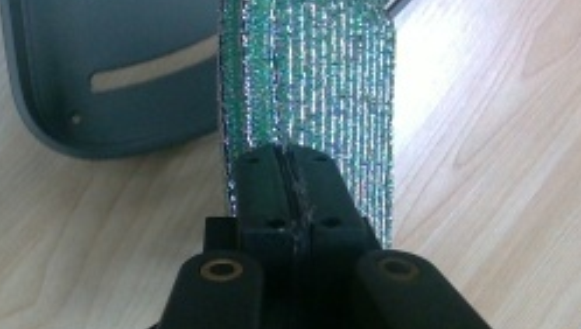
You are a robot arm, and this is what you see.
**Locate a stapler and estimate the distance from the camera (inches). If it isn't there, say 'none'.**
none

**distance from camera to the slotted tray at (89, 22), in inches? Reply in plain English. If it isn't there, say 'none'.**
7.9 inches from the camera.

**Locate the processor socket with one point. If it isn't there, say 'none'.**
none

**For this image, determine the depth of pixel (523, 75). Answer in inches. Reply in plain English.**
The depth is 10.6 inches.

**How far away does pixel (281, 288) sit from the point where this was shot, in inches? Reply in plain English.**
I'd say 3.3 inches.

